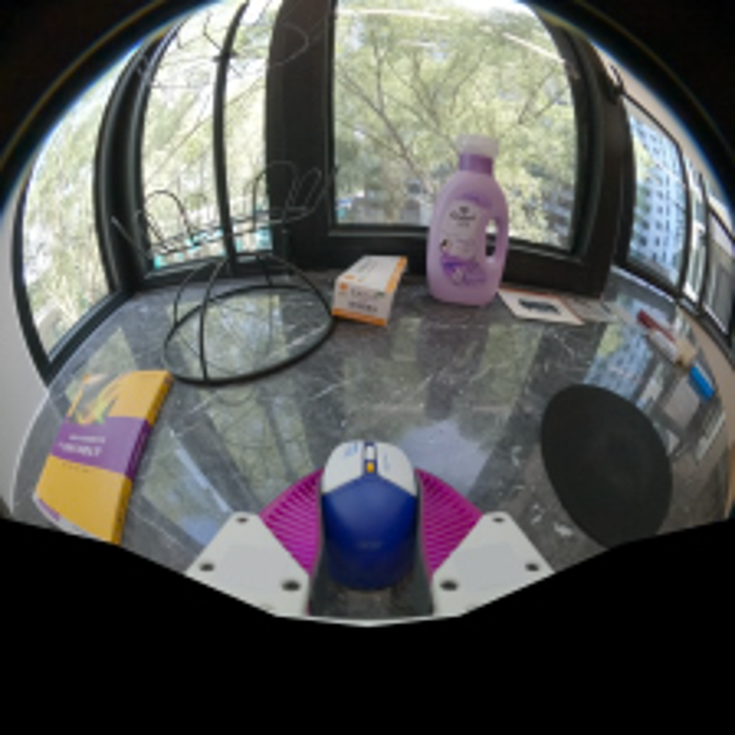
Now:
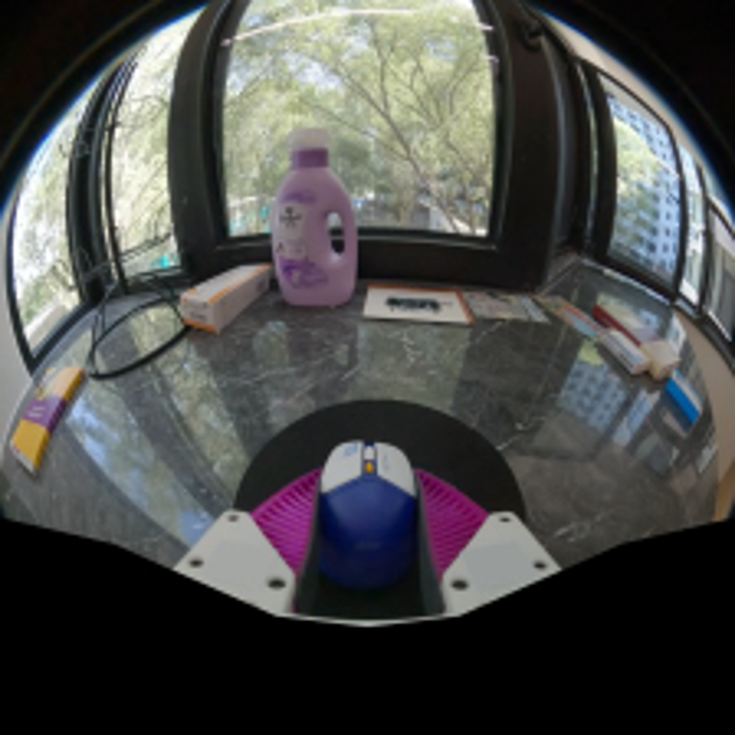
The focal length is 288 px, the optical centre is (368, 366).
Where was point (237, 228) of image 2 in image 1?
[342, 215]
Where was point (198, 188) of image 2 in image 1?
[316, 163]
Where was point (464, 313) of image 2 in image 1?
[574, 315]
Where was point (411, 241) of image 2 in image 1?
[525, 250]
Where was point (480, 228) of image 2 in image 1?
[564, 242]
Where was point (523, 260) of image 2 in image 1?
[595, 272]
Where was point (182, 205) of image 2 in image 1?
[288, 179]
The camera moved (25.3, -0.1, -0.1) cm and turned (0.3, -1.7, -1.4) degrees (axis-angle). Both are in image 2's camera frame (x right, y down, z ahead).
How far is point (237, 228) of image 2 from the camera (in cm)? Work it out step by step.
Same point in image 1: (342, 215)
Lens distortion: too large to triangulate
Estimated depth ≈ 50.1 cm
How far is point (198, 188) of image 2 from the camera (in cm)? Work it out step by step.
Same point in image 1: (316, 163)
Lens distortion: too large to triangulate
Estimated depth ≈ 38.6 cm
